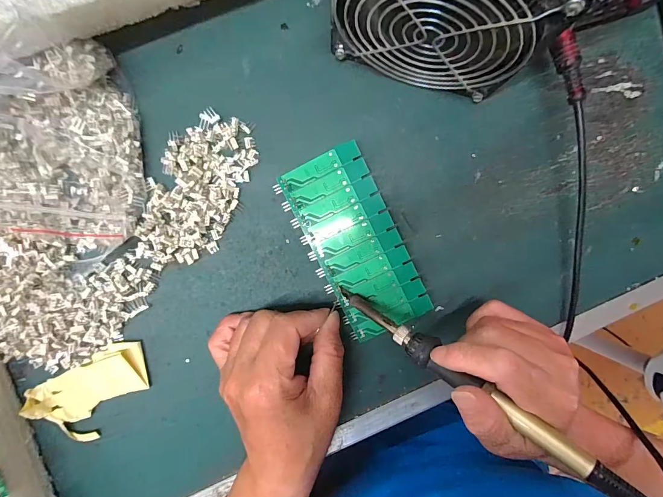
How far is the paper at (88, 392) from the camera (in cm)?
26.3
